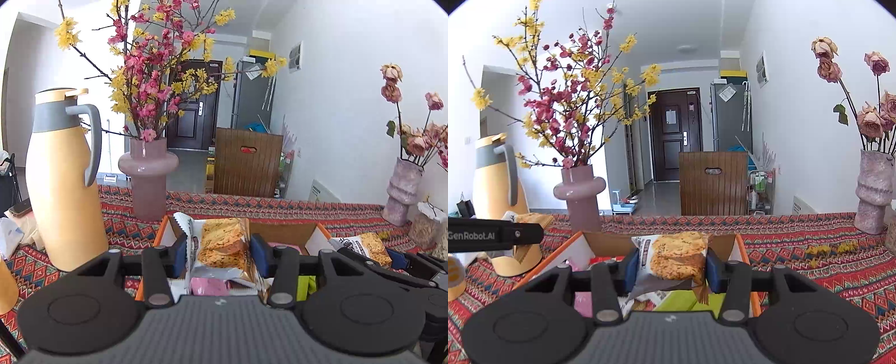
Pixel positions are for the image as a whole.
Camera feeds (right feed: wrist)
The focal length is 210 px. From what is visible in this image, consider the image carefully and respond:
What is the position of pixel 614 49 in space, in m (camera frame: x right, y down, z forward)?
(-0.908, -2.134, 2.848)

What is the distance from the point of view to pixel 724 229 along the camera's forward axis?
571 mm

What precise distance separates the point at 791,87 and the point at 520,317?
174.1 cm

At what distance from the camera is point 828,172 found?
3.028ft

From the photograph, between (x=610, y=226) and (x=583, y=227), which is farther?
(x=610, y=226)

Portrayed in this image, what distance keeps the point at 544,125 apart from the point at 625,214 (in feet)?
8.549

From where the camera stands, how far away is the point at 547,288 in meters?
0.070

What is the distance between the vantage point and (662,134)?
483.2cm

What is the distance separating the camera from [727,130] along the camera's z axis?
116.62 inches

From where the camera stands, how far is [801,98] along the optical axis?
1180mm

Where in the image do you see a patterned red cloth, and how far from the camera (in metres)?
(814, 253), 0.377 metres

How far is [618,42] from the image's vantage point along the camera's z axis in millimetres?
2968

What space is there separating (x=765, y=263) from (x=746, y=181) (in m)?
0.804

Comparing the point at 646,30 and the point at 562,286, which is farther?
the point at 646,30

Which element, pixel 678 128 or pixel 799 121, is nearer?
pixel 799 121

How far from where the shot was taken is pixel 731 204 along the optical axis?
118.6 cm

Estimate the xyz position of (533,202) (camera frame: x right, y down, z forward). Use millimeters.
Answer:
(-2325, 289, 3031)

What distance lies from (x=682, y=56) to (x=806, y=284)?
4529mm
